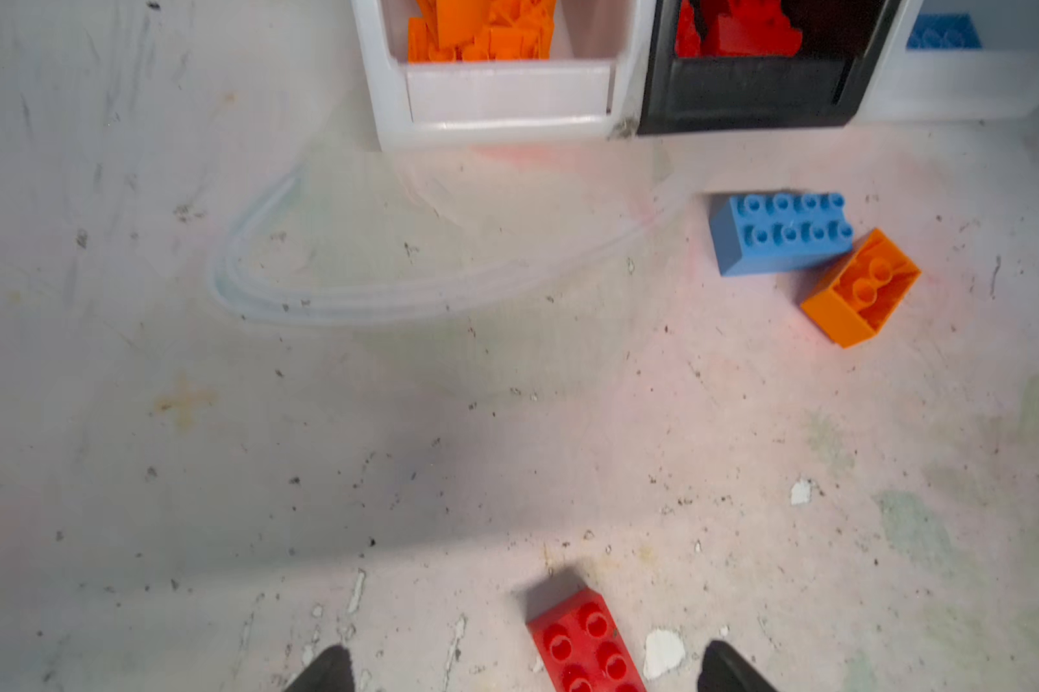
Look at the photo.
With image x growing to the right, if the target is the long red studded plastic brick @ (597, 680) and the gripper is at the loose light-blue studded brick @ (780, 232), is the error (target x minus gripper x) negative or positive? Negative.
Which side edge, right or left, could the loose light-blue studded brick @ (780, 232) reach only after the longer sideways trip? Left.
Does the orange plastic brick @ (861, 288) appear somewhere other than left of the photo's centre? Yes.
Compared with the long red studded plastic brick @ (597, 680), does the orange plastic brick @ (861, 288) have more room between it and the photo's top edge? No.
